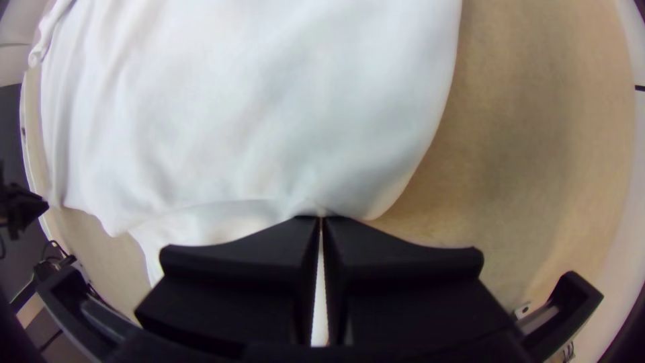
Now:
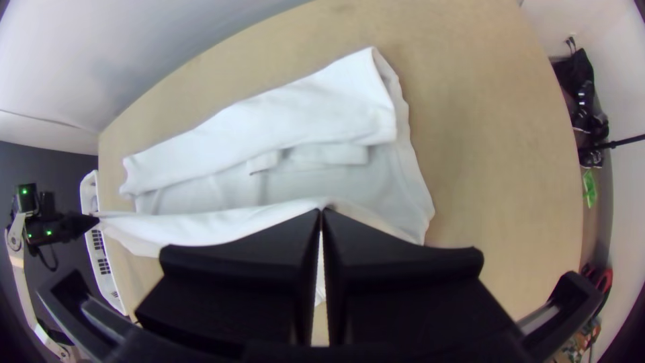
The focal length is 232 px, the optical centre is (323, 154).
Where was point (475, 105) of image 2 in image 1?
out of view
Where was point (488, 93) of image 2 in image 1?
out of view
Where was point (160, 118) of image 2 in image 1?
out of view
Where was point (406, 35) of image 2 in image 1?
out of view
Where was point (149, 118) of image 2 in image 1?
out of view
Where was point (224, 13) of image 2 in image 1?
out of view
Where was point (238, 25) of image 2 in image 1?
out of view
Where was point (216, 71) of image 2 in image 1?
out of view
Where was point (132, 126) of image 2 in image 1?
out of view
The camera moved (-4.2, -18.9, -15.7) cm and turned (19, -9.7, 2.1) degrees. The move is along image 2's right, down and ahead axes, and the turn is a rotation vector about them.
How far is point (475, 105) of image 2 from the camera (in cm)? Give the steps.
In image 1: out of view, so can't triangulate
Depth ≈ 24.3 cm
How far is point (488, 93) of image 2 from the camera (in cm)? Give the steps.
In image 1: out of view, so can't triangulate
Depth ≈ 23.8 cm
